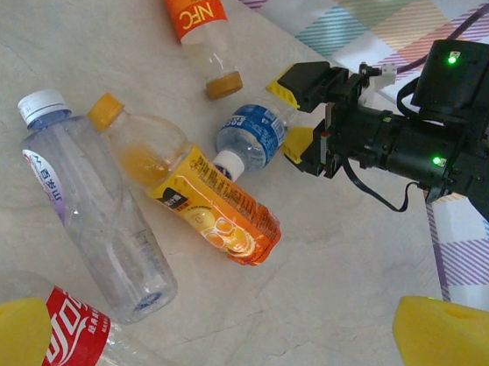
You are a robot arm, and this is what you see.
Compared with panning right, does panning the camera left carry less or more chance of the yellow-orange bottle near (x=154, y=151) blocking the middle of the view?

more

If the gripper moved sideways into the yellow-brown cap near (x=107, y=108), which side of the gripper, left or right, would trail behind the contact, as the camera sees it?

right

To find the yellow-orange bottle near (x=154, y=151) in a copy of this photo rotated 180 degrees, should you look on the right or left?

right

